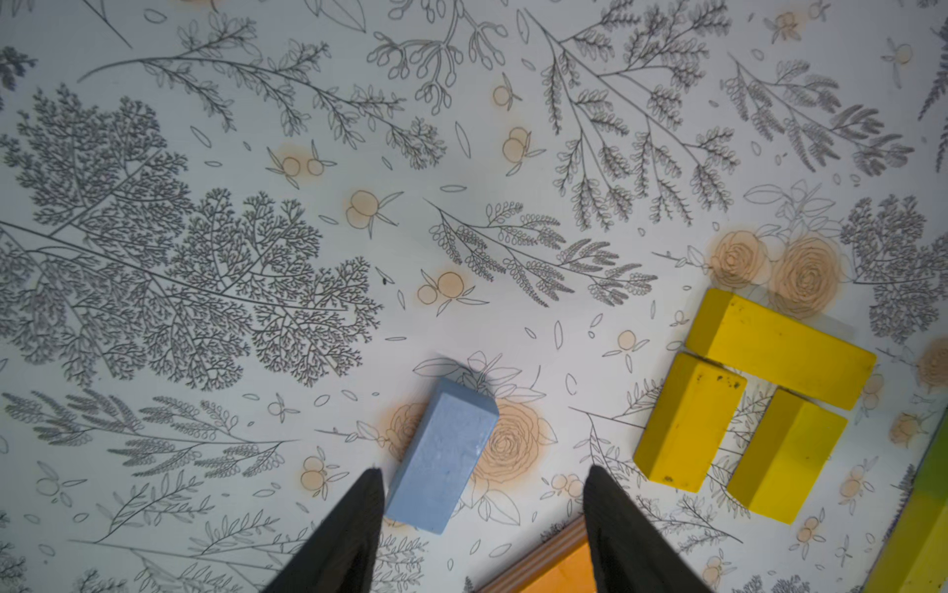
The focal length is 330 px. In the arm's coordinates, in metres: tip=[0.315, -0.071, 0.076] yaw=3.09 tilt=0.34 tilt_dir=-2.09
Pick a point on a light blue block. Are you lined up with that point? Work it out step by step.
Light blue block: pixel (443, 454)
Where the gripper would land: (460, 401)
Gap right in the picture ≈ -0.008 m
Gap up in the picture ≈ -0.023 m
Picture right, in the arm's axes = (cos(yaw), sin(yaw)) = (cos(3.09), sin(3.09)) = (-0.999, 0.052)
Picture up, in the arm's axes = (-sin(yaw), cos(yaw)) = (-0.052, -0.999)
Move = gap right × picture right + gap up × picture up = -0.008 × (-0.999, 0.052) + (-0.023) × (-0.052, -0.999) = (0.009, 0.023) m
Target = tip + move = (0.315, -0.071) + (0.009, 0.023) = (0.324, -0.048) m
Distance to move = √(0.009² + 0.023²) = 0.025 m
Lined up (within 0.02 m)? 0.025 ≥ 0.02, so no
